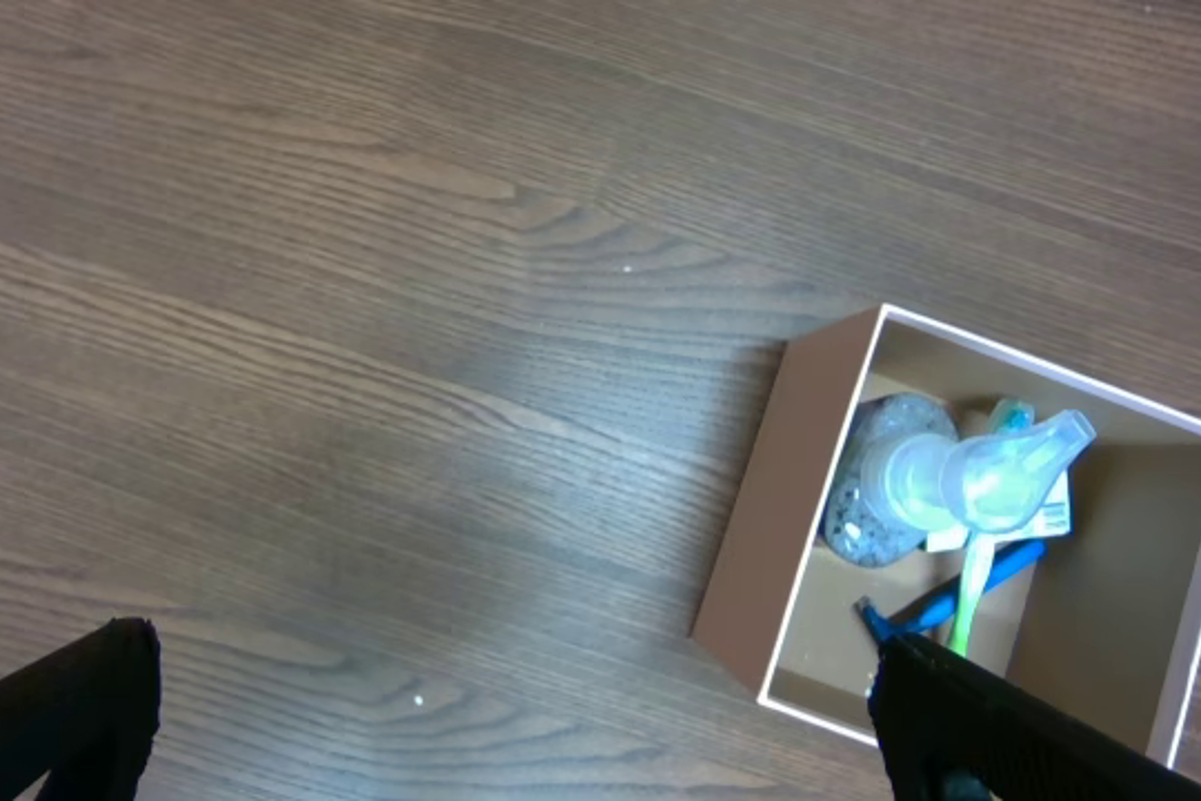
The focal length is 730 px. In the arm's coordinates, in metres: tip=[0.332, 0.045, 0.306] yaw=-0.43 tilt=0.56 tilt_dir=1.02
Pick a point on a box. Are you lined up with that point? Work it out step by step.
Box: pixel (1088, 630)
Spot straight below the gripper: (479, 515)
Gap right in the image ≈ 0.318 m
Gap up in the image ≈ -0.057 m
Image right, in the arm's axes = (cos(yaw), sin(yaw)) = (cos(-0.43), sin(-0.43)) = (0.909, -0.417)
Image up, in the arm's axes = (-sin(yaw), cos(yaw)) = (0.417, 0.909)
Move = gap right × image right + gap up × image up = 0.318 × (0.909, -0.417) + (-0.057) × (0.417, 0.909) = (0.265, -0.184) m
Target = tip + move = (0.332, 0.045) + (0.265, -0.184) = (0.597, -0.139) m
Length of the move = √(0.265² + (-0.184)²) = 0.323 m
Lined up (within 0.02 m)? 0.323 ≥ 0.02, so no
